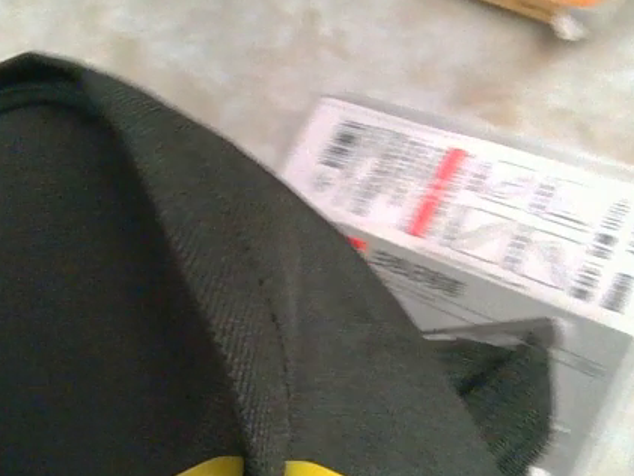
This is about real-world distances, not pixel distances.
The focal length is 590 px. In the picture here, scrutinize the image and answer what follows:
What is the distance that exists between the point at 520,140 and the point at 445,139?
0.127 feet

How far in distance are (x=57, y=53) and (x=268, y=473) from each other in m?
0.488

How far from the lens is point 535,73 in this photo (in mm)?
338

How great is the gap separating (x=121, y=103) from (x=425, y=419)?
0.095m

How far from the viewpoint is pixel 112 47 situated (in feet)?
1.506

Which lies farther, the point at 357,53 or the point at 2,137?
the point at 357,53

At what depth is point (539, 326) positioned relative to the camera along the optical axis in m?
0.266

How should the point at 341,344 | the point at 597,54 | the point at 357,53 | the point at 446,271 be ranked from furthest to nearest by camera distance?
the point at 357,53
the point at 597,54
the point at 446,271
the point at 341,344

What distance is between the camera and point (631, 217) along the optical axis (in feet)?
0.968

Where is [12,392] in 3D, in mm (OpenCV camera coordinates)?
(-109, 55, 199)

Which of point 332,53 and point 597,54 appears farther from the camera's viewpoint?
point 332,53

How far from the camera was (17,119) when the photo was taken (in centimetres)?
19.8

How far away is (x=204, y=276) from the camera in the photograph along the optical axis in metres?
0.097

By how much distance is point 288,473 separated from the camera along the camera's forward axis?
83 millimetres

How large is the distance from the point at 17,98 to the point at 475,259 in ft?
0.734

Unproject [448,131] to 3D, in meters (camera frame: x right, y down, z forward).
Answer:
(0.072, -0.058, 0.342)

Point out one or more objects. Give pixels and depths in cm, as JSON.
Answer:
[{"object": "student bag", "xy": [91, 350], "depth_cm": 18.7}]

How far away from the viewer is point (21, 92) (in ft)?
0.650
